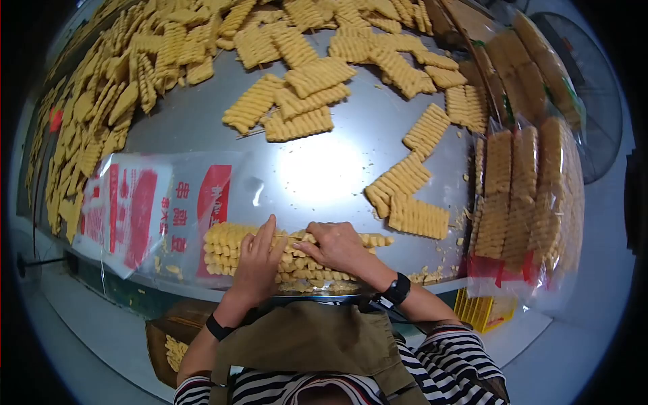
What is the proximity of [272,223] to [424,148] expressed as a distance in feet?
1.273

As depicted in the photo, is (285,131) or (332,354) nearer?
(332,354)

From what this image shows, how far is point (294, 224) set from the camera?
42.0 centimetres

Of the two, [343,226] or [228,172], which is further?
[228,172]

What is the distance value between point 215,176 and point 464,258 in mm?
676

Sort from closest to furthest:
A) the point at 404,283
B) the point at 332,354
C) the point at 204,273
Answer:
the point at 332,354, the point at 404,283, the point at 204,273

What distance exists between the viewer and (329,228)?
1.062 feet

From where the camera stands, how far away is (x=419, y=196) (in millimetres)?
730

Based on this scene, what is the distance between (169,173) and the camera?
39.3 cm

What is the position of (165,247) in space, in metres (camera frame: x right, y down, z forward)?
(-0.379, 0.105, 0.377)

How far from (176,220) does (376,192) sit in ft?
1.502

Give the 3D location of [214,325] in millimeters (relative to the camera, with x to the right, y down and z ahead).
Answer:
(-177, 198, 257)

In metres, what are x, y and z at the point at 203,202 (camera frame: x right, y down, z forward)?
(-0.268, 0.000, 0.402)

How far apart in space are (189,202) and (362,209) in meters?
0.389

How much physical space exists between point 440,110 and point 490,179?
0.765 feet

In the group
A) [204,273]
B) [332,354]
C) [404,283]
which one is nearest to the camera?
[332,354]

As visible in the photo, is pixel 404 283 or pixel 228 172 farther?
pixel 228 172

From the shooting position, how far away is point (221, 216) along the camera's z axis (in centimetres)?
40.2

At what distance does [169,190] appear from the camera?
0.391 meters

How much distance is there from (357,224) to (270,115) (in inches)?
11.83

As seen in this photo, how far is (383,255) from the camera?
43.5 cm

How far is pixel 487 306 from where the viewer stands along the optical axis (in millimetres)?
958

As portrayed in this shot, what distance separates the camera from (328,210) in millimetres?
432
